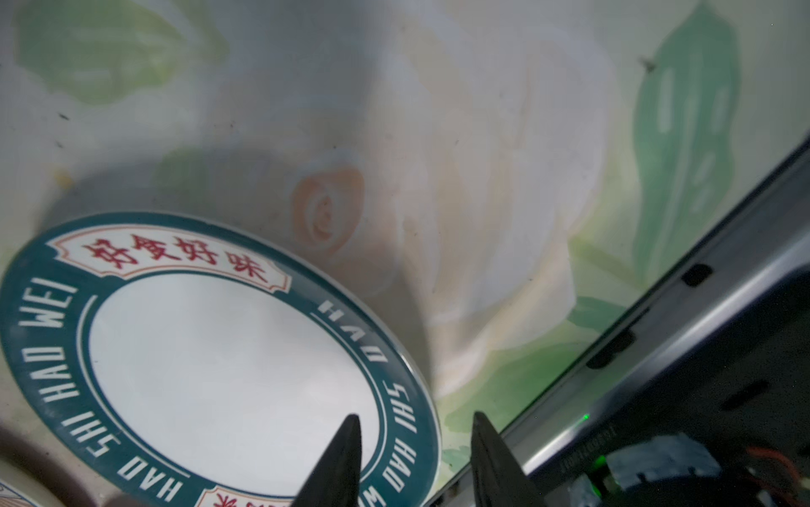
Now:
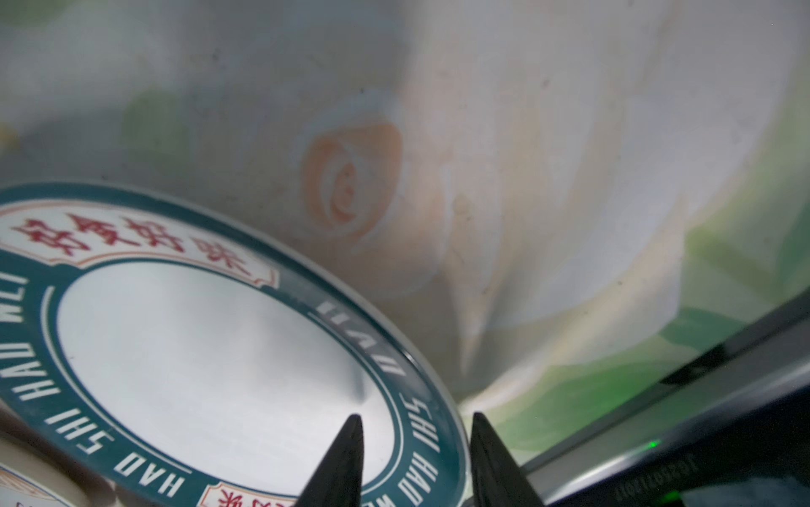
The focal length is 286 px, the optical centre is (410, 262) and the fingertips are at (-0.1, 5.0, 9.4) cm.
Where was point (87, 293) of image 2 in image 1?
[125, 302]
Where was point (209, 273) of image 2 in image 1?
[232, 282]
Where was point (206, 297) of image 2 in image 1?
[225, 303]
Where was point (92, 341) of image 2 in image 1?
[120, 346]
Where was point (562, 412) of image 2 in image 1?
[507, 393]
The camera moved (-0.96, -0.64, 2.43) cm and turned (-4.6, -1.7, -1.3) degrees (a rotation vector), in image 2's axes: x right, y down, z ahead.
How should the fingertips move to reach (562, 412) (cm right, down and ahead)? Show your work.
In image 1: (507, 393)
Lens distortion: small
Without the rotation = (507, 393) rotated by (4.6, 1.7, 1.3) degrees = (510, 369)
Parallax in x = 510 - 562 = -52 px
Pixels from centre = 510 - 410 = 100 px
Depth = (focal length * move right - pixels from centre * move ahead) / parallax = (286 * (-0.96) - 100 * 2.43) / (-52) = (-274.56 - 243) / (-52) = -517.56 / (-52) = 10.0 cm
Right of the camera ~ 5.3 cm
Down from the camera ~ 4.9 cm
From the fingertips = (right, down, depth) - fingertips = (5.3, 4.9, 10.0) - (-0.1, 5.0, 9.4) = (5.4, -0.1, 0.6) cm
Between the fingers? no
